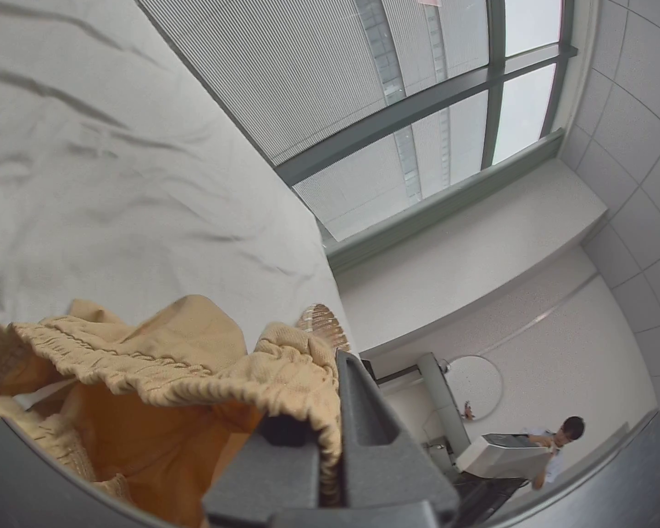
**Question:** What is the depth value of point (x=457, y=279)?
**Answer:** 190.5 centimeters or so.

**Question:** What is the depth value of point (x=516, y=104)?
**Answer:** 133.9 centimeters or so.

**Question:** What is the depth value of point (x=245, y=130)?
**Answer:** 111.5 centimeters or so.

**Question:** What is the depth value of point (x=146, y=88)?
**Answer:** 38.8 centimeters or so.

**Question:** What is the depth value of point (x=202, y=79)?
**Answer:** 80.3 centimeters or so.

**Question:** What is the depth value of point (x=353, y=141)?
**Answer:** 125.7 centimeters or so.

